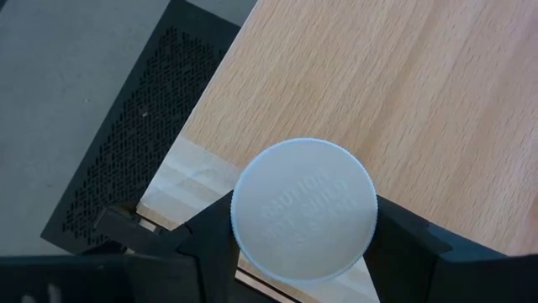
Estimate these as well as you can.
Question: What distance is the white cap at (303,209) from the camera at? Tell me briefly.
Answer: About 8 centimetres from the camera.

